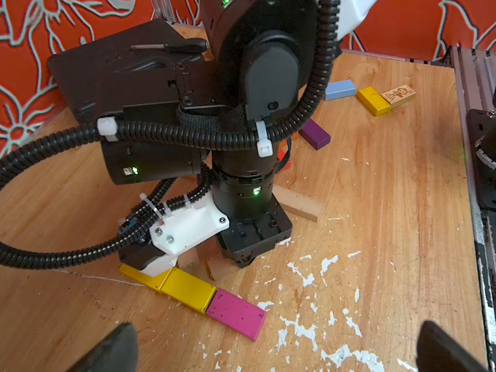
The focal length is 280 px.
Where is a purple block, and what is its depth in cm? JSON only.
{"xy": [231, 311], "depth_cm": 31.2}
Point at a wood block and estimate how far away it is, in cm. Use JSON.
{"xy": [368, 94], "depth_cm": 52.6}
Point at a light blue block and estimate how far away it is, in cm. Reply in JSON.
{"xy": [343, 89], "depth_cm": 53.6}
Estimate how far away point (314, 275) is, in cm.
34.7
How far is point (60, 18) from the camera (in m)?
0.531
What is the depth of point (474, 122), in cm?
49.2
